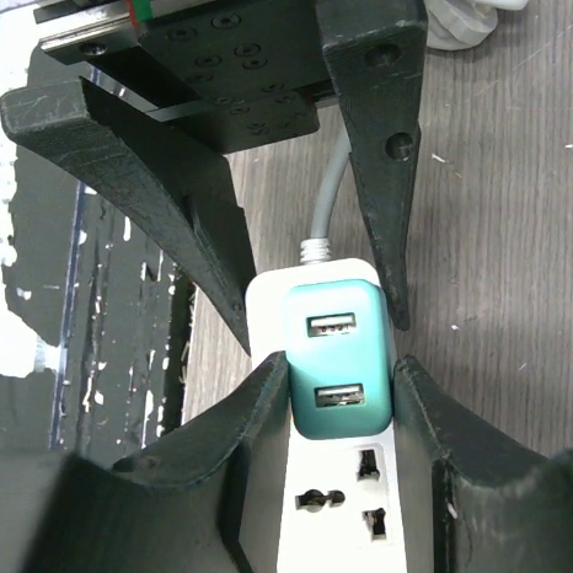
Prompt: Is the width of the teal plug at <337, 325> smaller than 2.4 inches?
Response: yes

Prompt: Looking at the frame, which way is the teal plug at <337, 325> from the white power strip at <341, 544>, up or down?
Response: up

